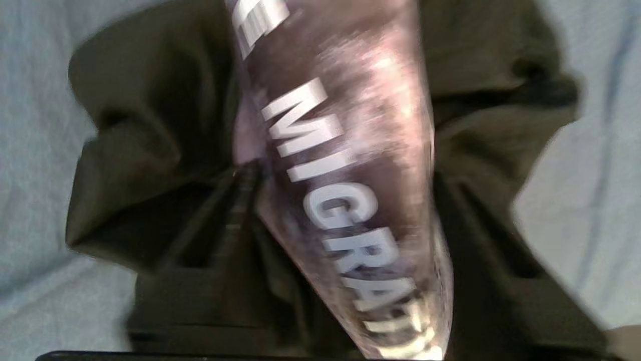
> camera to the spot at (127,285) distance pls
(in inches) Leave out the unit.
6.3
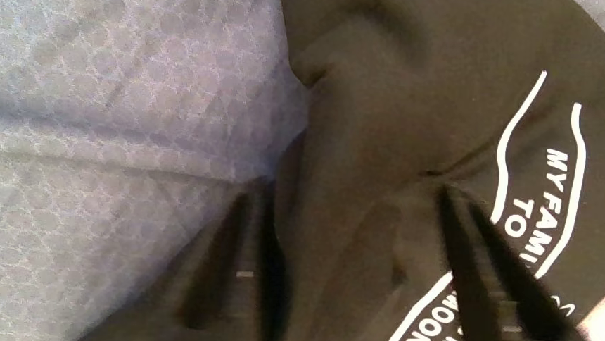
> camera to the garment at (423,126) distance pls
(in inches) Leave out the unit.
4.6
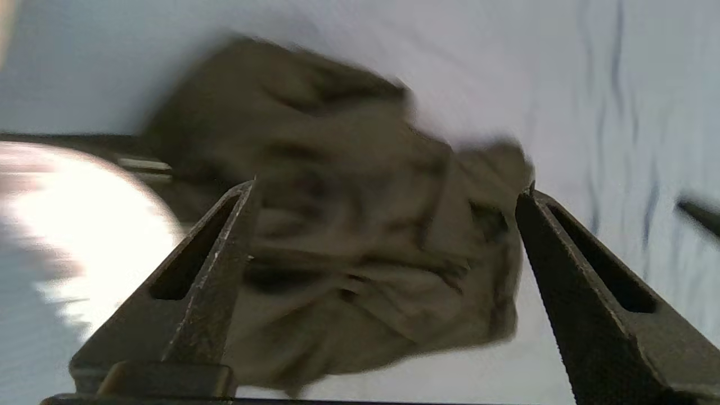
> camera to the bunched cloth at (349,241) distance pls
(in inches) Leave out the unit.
10.1
